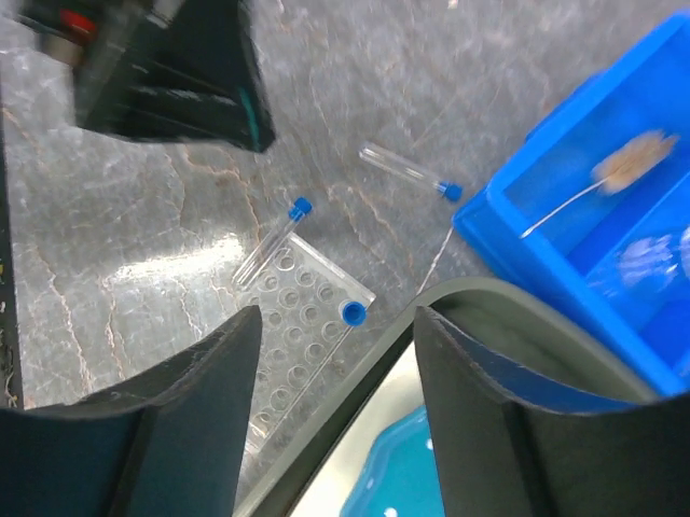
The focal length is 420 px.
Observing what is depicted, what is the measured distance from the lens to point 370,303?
1.062 ft

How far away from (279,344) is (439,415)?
217 millimetres

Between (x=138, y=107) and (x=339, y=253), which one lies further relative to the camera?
(x=339, y=253)

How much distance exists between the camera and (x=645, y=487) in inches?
1.64

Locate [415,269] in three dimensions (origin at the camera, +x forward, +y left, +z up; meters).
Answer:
(0.330, -0.057, -0.008)

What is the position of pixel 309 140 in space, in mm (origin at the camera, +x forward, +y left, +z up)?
(338, 27, 95)

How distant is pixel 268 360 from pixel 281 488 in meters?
0.09

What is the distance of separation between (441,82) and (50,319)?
35.7cm

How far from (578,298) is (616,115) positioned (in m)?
0.20

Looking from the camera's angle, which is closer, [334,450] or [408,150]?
[334,450]

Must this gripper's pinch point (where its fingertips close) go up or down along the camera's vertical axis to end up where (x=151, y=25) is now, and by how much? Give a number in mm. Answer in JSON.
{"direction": "up", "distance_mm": 86}

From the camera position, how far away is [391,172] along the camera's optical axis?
0.34 meters

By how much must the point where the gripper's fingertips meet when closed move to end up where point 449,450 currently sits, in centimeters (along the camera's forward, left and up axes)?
(-4.8, -2.8, -2.6)

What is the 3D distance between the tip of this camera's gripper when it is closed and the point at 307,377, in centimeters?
17.8

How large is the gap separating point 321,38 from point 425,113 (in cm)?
10.7

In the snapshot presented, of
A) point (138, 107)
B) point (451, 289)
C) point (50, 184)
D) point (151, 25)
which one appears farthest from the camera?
point (50, 184)

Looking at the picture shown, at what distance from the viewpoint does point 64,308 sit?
30.7 centimetres

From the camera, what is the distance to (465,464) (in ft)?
0.29

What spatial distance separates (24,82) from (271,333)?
0.28 meters

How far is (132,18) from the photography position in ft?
0.37

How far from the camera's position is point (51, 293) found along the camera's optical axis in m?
0.31

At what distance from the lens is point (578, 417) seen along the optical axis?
4.7cm

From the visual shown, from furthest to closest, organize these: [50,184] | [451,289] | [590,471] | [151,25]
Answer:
1. [50,184]
2. [451,289]
3. [151,25]
4. [590,471]

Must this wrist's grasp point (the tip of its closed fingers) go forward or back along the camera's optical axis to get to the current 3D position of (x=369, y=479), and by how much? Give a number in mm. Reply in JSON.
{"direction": "forward", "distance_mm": 103}

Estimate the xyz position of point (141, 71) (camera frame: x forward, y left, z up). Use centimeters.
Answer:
(12.7, 6.1, 5.7)

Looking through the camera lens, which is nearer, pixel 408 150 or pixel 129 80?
pixel 129 80

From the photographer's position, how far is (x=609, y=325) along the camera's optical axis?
9.75 inches
